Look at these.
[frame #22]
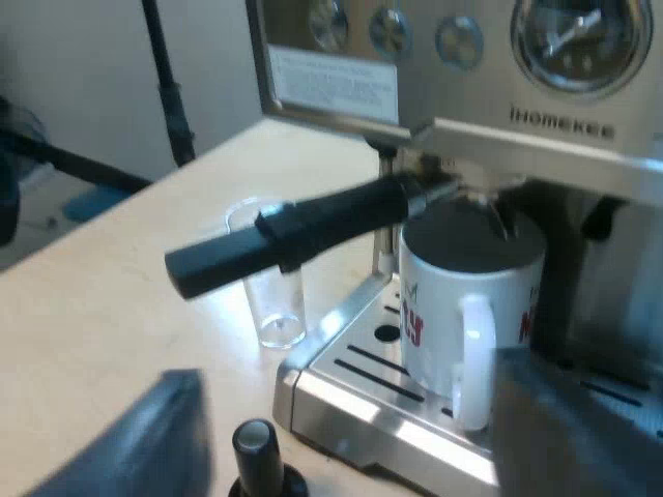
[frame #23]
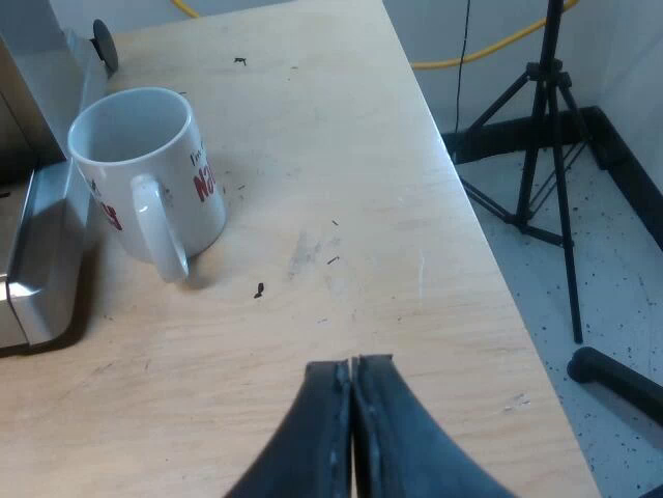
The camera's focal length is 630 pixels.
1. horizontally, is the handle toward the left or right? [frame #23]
Left
